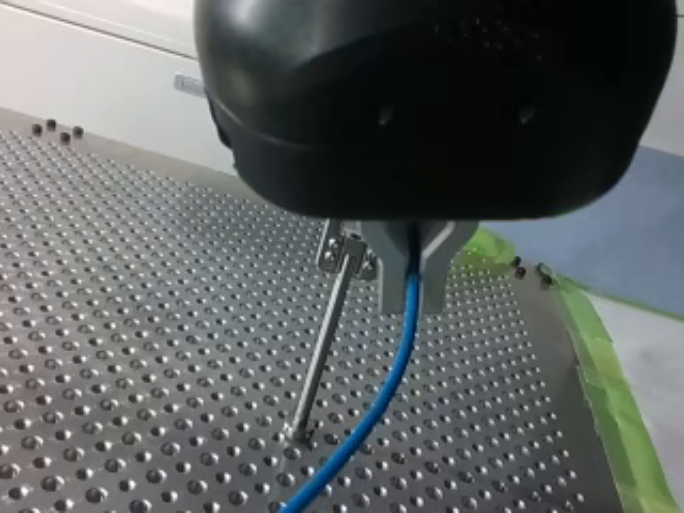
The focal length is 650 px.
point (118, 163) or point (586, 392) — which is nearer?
point (586, 392)

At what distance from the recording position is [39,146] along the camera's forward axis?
651mm

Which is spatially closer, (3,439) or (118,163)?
(3,439)

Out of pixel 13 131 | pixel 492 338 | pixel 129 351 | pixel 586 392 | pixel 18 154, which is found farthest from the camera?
pixel 13 131

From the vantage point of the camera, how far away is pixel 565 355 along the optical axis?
540mm

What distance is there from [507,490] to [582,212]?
65.0 centimetres

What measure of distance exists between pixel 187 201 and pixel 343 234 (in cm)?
34.6

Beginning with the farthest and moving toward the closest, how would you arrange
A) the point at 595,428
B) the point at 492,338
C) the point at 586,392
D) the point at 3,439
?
the point at 492,338, the point at 586,392, the point at 595,428, the point at 3,439

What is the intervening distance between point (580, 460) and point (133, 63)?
3.300ft

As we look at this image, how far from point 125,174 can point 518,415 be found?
0.434m

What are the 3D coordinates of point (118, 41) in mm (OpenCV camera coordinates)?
(-379, -365, 1132)

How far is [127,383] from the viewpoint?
0.367 meters

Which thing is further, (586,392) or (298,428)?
(586,392)

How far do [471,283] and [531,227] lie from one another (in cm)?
29.0

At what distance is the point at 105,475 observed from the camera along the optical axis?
0.302 meters

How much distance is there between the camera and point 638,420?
47.6 cm

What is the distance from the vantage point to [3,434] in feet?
1.010

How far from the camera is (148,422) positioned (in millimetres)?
340

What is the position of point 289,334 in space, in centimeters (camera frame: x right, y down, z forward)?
(-3.7, 5.5, 45.8)

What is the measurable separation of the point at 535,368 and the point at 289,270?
21.6 centimetres

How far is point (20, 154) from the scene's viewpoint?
2.031 feet

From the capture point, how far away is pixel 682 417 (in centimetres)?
50.8

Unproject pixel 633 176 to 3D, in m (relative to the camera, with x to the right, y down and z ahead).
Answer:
(0.469, -0.129, 1.041)
